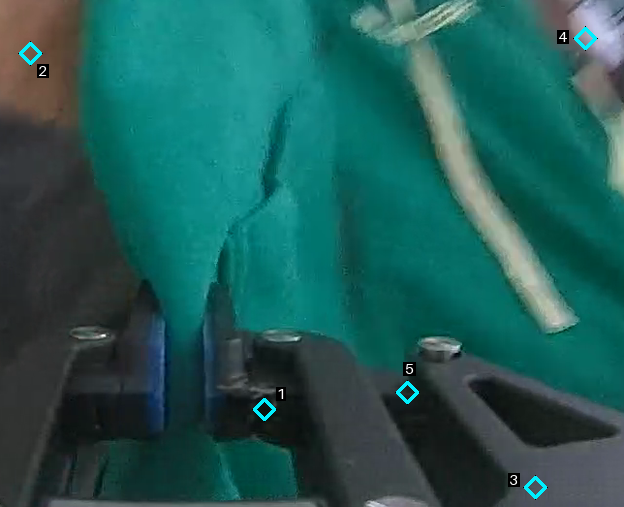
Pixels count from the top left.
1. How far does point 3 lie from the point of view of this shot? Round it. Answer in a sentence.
The distance from the camera to point 3 is 7 centimeters.
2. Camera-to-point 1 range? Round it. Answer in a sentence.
Relative to the camera, point 1 sits at a depth of 10 centimeters.
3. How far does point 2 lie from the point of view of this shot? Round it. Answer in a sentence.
The distance from the camera to point 2 is 35 centimeters.
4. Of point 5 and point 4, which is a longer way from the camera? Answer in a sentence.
Of the two, point 5 and point 4, the farther is point 4.
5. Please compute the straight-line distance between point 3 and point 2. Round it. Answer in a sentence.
Going straight from point 3 to point 2 covers 35 centimeters.
